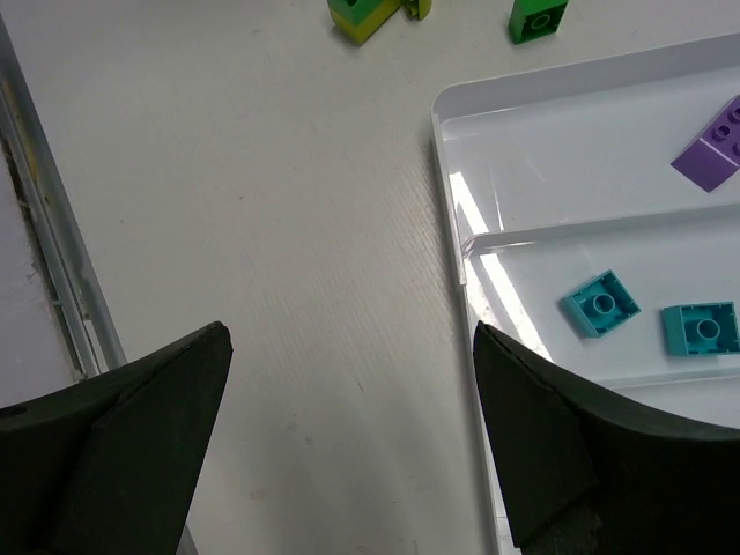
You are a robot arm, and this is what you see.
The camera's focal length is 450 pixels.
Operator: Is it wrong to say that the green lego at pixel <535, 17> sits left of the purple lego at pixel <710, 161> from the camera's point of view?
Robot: no
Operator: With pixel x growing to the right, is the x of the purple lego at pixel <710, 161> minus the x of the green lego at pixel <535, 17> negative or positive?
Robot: positive
